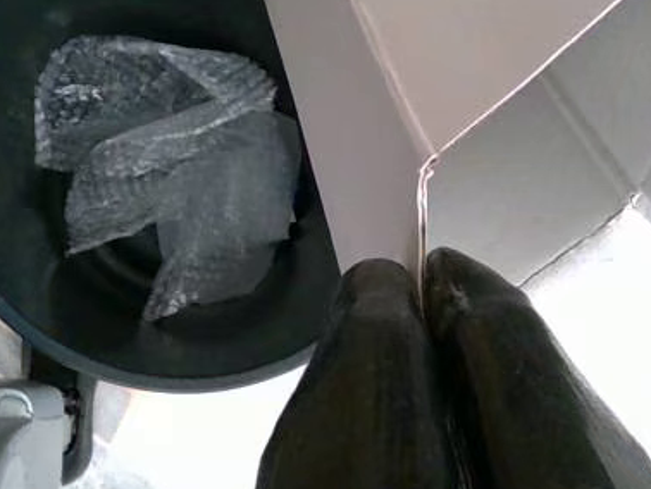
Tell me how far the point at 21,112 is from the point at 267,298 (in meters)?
0.22

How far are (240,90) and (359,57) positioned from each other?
1.290 ft

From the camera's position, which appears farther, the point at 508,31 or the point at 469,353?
the point at 508,31

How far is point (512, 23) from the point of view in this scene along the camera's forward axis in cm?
10.5

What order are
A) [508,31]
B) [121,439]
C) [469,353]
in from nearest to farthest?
[469,353]
[508,31]
[121,439]

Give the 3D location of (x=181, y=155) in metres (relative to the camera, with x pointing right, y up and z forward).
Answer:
(-0.109, 0.067, 0.522)

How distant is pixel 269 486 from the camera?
6.1cm

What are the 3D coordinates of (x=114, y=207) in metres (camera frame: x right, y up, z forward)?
(-0.161, 0.028, 0.526)

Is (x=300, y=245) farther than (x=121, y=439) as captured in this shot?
No

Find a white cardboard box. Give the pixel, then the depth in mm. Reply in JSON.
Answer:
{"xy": [517, 14], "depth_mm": 106}

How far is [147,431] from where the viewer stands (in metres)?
0.65

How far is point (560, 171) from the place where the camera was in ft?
0.97

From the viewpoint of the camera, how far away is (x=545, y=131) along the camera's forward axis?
0.29m

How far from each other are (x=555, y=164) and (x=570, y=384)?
0.25 m

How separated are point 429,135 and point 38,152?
1.523 ft

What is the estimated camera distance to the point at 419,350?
0.07 meters

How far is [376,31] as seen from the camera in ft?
0.38

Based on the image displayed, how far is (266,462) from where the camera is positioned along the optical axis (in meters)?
0.06
